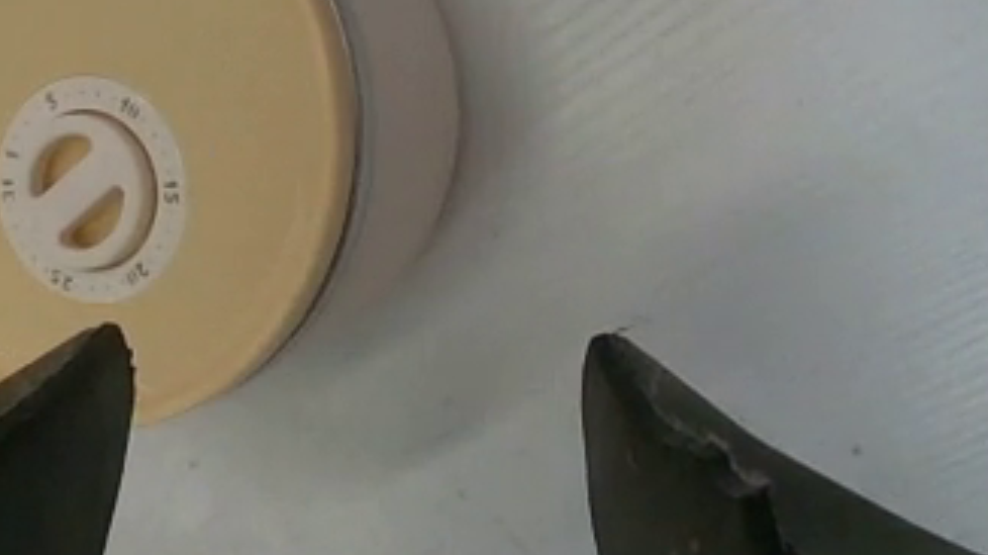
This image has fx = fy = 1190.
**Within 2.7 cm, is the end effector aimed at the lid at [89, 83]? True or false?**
false

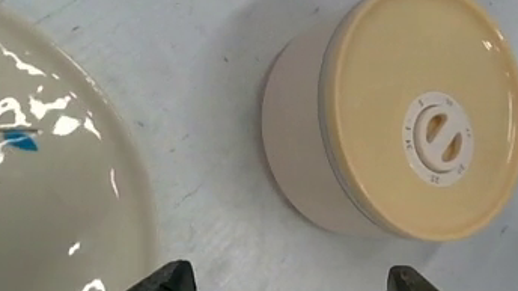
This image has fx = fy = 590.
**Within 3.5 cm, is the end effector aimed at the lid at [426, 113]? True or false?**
false

